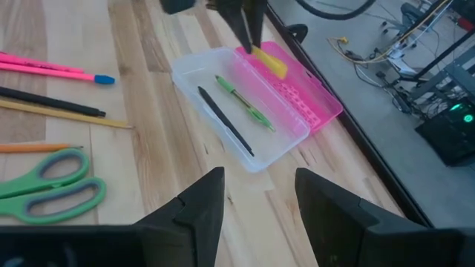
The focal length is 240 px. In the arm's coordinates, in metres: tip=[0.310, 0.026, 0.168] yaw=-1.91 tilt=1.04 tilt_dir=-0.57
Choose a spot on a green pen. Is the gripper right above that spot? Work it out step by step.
Green pen: at (245, 100)
Going straight down, the gripper lands at: (182, 253)
Error right in the image ≈ 0.071 m
Error up in the image ≈ 0.238 m
Image right, in the arm's axes = (cos(yaw), sin(yaw)) = (cos(-1.91), sin(-1.91)) = (-0.333, -0.943)
Image up, in the arm's axes = (-sin(yaw), cos(yaw)) = (0.943, -0.333)
Move = error right × image right + error up × image up = 0.071 × (-0.333, -0.943) + 0.238 × (0.943, -0.333) = (0.201, -0.146) m
Goal = tip + move = (0.310, 0.026) + (0.201, -0.146) = (0.511, -0.120) m
Length of the move = √(0.201² + (-0.146)²) = 0.248 m
Lined up (within 0.02 m)? 0.248 ≥ 0.02, so no
